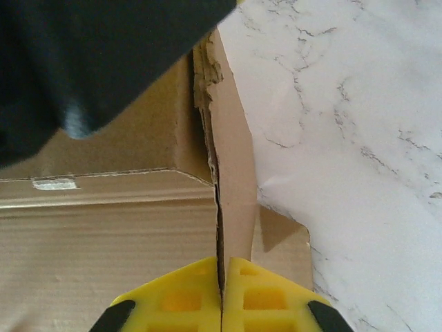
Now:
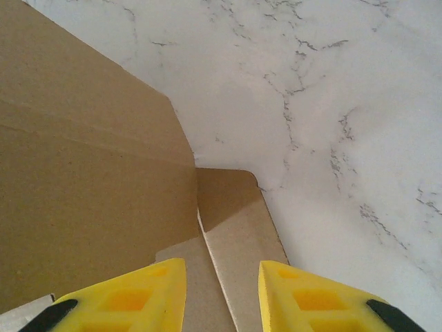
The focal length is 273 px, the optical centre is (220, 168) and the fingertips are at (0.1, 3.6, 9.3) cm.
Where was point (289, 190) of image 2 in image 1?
[307, 144]
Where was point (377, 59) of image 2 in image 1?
[359, 41]
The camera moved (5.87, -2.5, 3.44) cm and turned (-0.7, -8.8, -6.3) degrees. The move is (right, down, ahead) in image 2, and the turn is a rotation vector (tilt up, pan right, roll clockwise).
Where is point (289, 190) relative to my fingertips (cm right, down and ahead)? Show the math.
Same point in image 1: (307, 144)
Lens distortion: small
Corrected for the turn = (307, 144) rotated by (0.7, 8.8, 6.3) degrees = (359, 152)
Disparity in x = 359 − 289 = 70 px
Pixels from centre = 359 − 220 = 139 px
Depth = (focal length × move right − pixels from centre × move ahead) / disparity = (273 × 5.87 − 139 × 3.44) / 70 = (1602.51 − 478.16) / 70 = 1124.35 / 70 = 16.1 cm
Right of the camera = (x − centre x) × depth / focal length = (289 − 220) × 16.1 / 273 = 4.1 cm
Down from the camera = (y − centre y) × depth / focal length = (190 − 168) × 16.1 / 273 = 1.3 cm
From the fingertips = (right, down, depth) − fingertips = (4.1, 1.3, 16.1) − (0.1, 3.6, 9.3) = (4.0, -2.3, 6.8) cm
Would the fingertips close on that exact spot? no
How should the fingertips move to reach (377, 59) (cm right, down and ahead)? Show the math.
Same point in image 1: (359, 41)
Lens distortion: small
Corrected for the turn = (359, 41) rotated by (0.7, 8.8, 6.3) degrees = (433, 44)
Disparity in x = 433 − 377 = 56 px
Pixels from centre = 433 − 220 = 213 px
Depth = (focal length × move right − pixels from centre × move ahead) / disparity = (273 × 5.87 − 213 × 3.44) / 56 = (1602.51 − 732.72) / 56 = 869.79 / 56 = 15.5 cm
Right of the camera = (x − centre x) × depth / focal length = (377 − 220) × 15.5 / 273 = 8.9 cm
Down from the camera = (y − centre y) × depth / focal length = (59 − 168) × 15.5 / 273 = -6.2 cm
From the fingertips = (right, down, depth) − fingertips = (8.9, -6.2, 15.5) − (0.1, 3.6, 9.3) = (8.8, -9.8, 6.2) cm
Would the fingertips close on that exact spot? no
